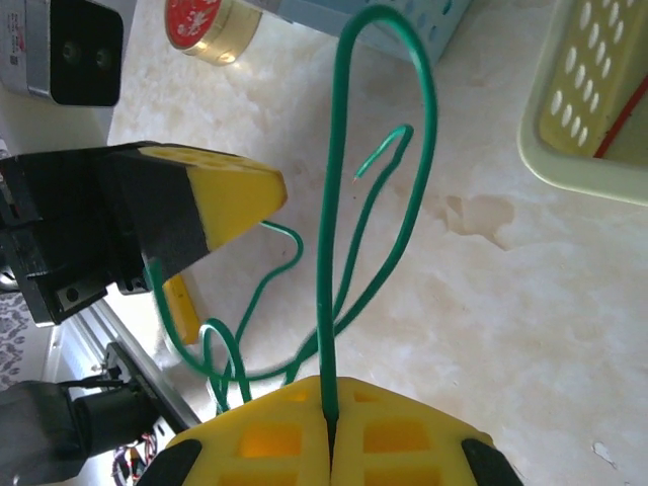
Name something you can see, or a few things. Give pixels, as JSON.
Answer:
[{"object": "green cable", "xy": [326, 254]}]

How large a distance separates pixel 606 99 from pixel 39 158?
24.3 cm

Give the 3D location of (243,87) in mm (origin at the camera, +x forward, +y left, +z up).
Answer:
(362, 74, 146)

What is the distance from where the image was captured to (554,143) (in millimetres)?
149

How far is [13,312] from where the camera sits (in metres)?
0.61

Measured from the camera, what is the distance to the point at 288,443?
7.1cm

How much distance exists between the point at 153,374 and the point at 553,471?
0.40m

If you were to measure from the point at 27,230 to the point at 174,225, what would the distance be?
52 millimetres

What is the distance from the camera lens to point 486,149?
0.22 metres

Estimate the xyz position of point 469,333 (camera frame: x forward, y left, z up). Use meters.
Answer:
(0.227, -0.083, -0.049)

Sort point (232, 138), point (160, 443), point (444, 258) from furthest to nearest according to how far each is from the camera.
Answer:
point (160, 443)
point (232, 138)
point (444, 258)

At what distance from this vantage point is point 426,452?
0.200ft

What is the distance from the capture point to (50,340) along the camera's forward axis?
66.0 cm

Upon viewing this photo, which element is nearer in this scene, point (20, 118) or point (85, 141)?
point (20, 118)

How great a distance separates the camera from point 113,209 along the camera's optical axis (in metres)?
0.17

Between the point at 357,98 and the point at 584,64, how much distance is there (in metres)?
0.15

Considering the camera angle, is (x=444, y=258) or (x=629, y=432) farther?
(x=444, y=258)

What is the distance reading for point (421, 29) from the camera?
0.21 metres
